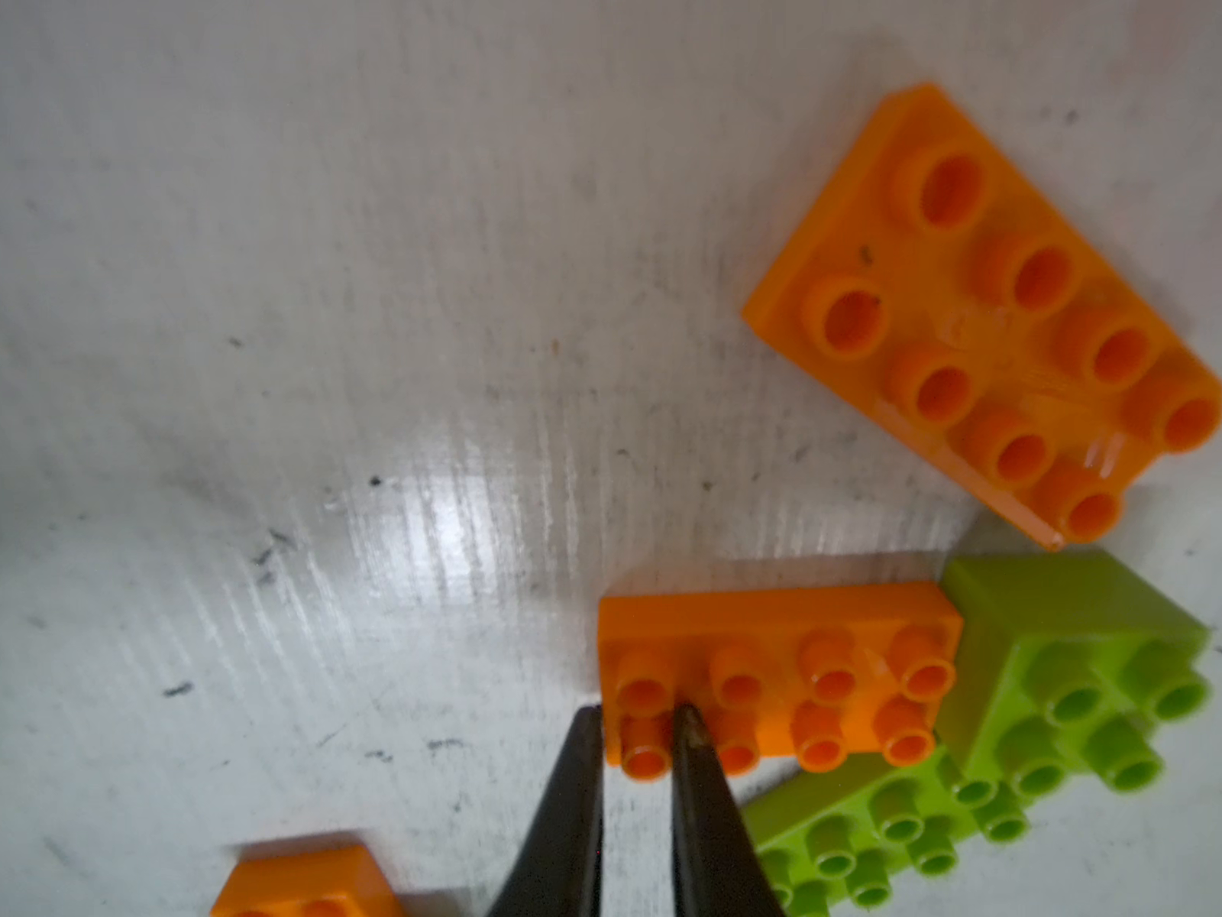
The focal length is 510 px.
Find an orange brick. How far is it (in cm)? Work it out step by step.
Position in the image: (780, 674)
Endpoints: (601, 691), (956, 671)
Apparent size = sqrt((956 - 601)^2 + (691 - 671)^2) = 356 px
Physical size ≈ 6.2 cm
Distance from the camera = focal length * physical size / apparent size = 510 * 6.2 / 356 = 8.9 cm
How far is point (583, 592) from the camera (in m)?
0.102
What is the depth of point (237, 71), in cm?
6.6
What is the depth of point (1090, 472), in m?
0.077
